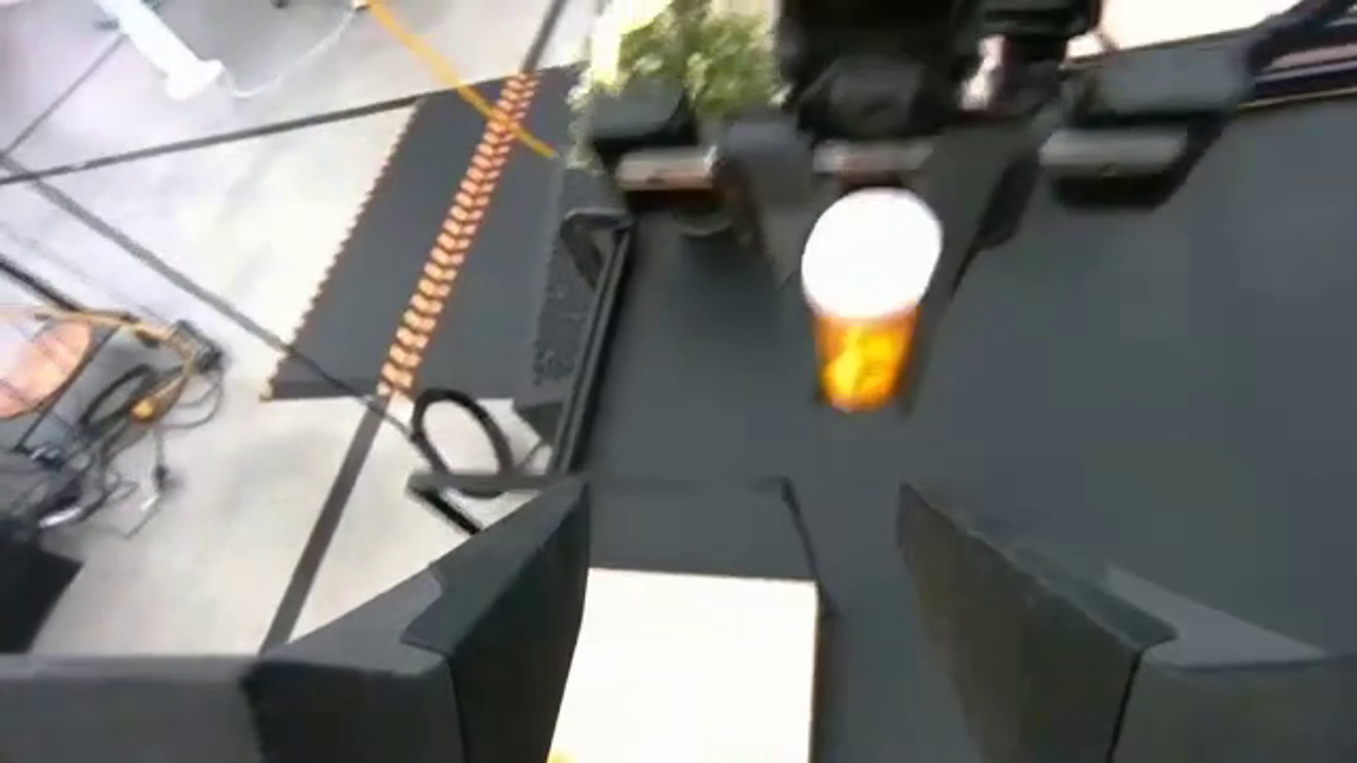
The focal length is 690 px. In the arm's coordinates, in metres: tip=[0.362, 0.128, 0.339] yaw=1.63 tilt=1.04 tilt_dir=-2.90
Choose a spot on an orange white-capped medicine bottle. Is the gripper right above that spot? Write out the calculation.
Orange white-capped medicine bottle: pixel (874, 244)
Going straight down, the gripper lands: below the image
Error right in the image ≈ 0.029 m
Error up in the image ≈ 0.058 m
Image right, in the arm's axes = (cos(yaw), sin(yaw)) = (cos(1.63), sin(1.63)) = (-0.059, 0.998)
Image up, in the arm's axes = (-sin(yaw), cos(yaw)) = (-0.998, -0.059)
Move = error right × image right + error up × image up = 0.029 × (-0.059, 0.998) + 0.058 × (-0.998, -0.059) = (-0.060, 0.026) m
New position = tip + move = (0.362, 0.128) + (-0.060, 0.026) = (0.302, 0.154) m
Distance to move = √((-0.060)² + 0.026²) = 0.065 m
Lined up (within 0.02 m)? 0.065 ≥ 0.02, so no
